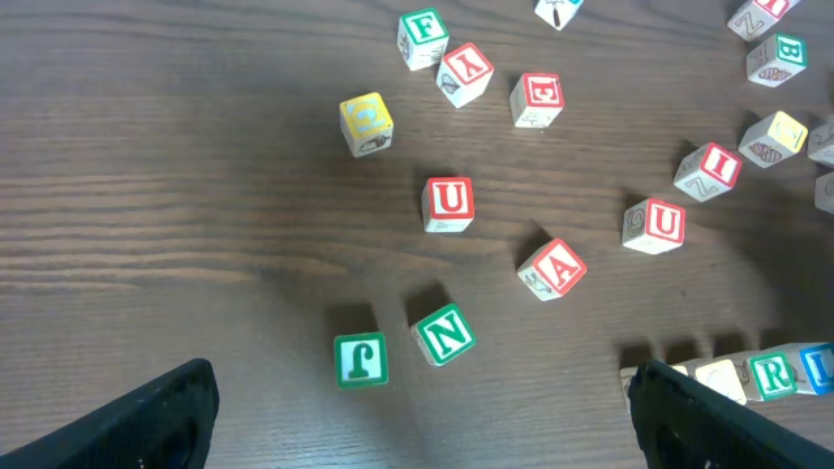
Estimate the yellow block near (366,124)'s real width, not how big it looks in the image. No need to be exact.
4cm
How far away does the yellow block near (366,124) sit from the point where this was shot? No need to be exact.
29cm
